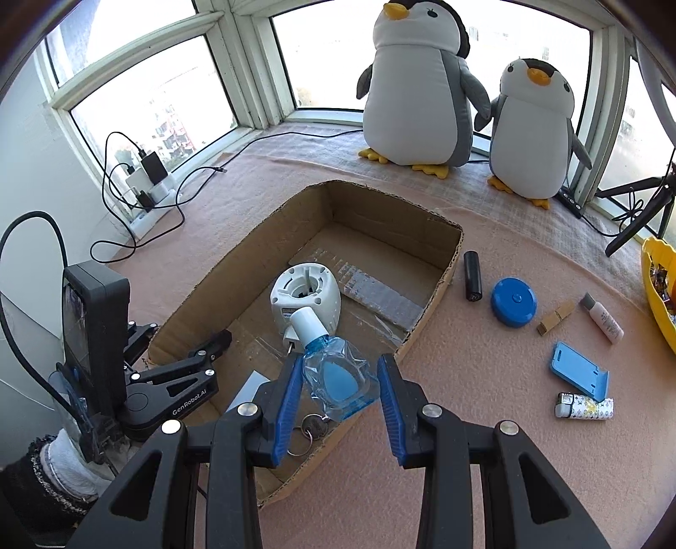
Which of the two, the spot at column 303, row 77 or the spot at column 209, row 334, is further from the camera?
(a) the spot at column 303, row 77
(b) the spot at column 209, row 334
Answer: a
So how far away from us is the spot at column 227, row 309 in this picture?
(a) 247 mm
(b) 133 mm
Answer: a
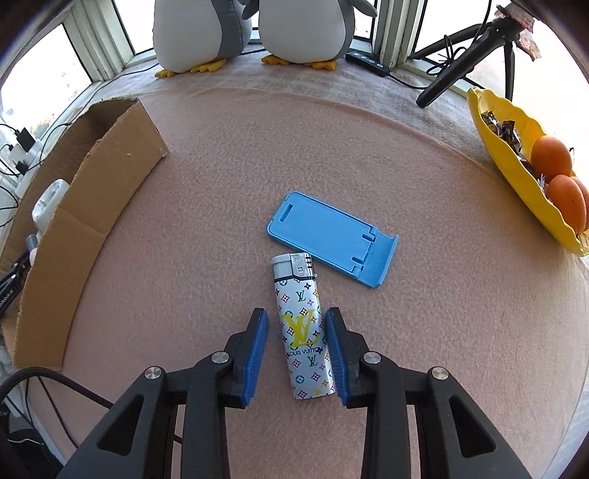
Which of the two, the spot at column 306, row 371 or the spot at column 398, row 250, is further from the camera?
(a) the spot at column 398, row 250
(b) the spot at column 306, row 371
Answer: a
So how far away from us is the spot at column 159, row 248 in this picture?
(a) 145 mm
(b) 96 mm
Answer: a
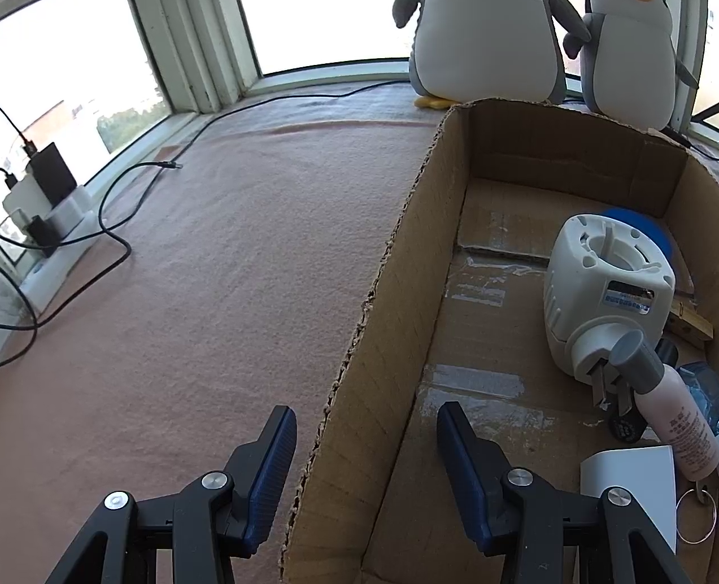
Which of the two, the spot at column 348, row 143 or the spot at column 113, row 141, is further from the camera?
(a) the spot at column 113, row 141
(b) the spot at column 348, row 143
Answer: a
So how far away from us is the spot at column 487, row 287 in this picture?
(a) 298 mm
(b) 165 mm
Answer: b
